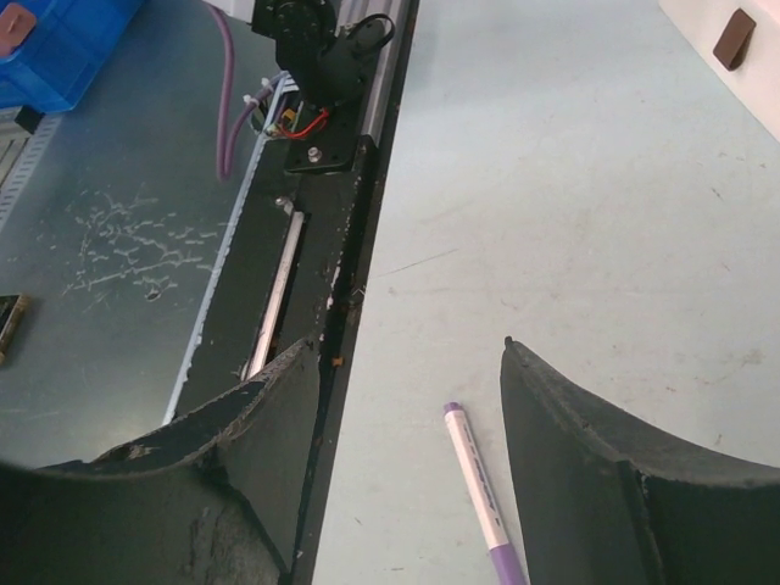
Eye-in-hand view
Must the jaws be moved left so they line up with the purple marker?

No

